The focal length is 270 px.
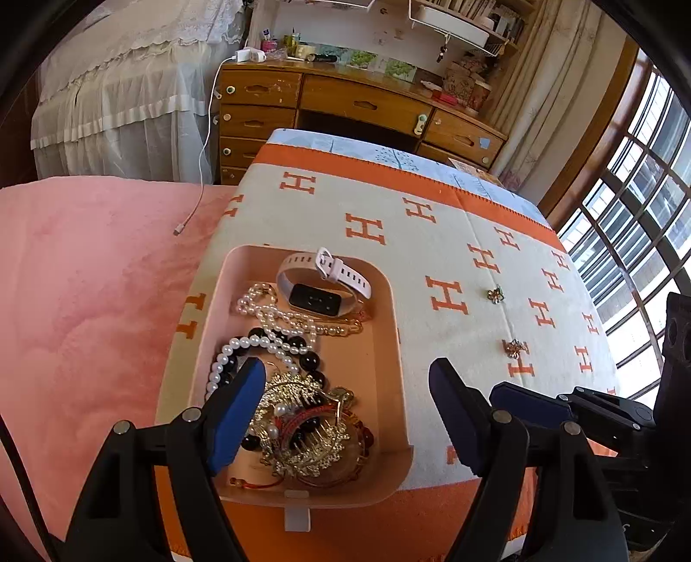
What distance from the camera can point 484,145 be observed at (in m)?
0.865

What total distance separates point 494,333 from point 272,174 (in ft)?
1.158

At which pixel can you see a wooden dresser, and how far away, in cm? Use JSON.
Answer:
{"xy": [346, 104], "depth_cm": 81.8}

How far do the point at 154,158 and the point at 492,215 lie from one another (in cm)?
131.3

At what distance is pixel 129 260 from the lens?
0.350 metres

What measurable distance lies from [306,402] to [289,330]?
5.4 centimetres

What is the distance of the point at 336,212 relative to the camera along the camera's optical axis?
1.035ft

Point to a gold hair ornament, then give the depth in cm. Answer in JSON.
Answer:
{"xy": [302, 428], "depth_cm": 15.6}

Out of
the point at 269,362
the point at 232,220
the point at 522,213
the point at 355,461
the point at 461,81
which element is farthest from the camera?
the point at 461,81

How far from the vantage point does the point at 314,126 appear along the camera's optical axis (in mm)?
939

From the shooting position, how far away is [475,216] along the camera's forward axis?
0.399 meters

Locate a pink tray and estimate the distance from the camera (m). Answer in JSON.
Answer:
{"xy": [390, 303], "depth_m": 0.196}

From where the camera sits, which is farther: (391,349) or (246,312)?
(246,312)

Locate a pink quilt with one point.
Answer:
(87, 303)

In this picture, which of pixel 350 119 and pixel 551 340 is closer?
pixel 551 340

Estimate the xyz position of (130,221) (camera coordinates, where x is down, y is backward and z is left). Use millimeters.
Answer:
(-145, -393, 431)

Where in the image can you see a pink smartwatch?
[322, 281]

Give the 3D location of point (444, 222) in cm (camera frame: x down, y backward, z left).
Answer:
(-10.3, -36.1, -14.8)

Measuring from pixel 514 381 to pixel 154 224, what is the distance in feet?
2.013

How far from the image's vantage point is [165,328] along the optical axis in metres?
0.309

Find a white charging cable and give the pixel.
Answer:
(179, 229)

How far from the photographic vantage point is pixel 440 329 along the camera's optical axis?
0.816 feet

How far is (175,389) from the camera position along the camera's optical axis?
0.536 feet
